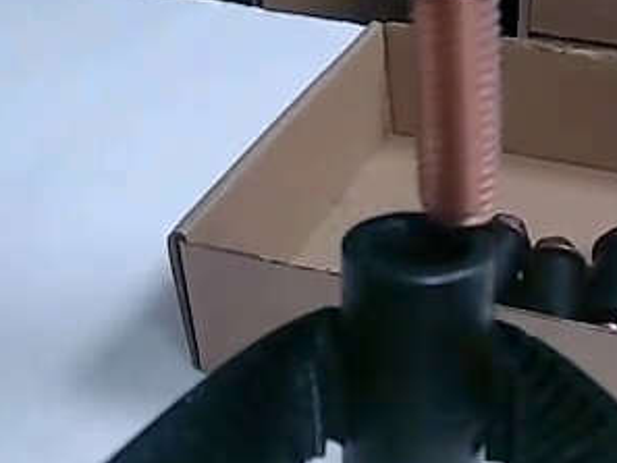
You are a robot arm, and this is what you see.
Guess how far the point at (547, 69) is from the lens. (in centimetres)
35.2 cm.

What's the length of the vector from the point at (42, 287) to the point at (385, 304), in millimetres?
238 mm.

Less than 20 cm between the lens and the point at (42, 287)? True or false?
False.

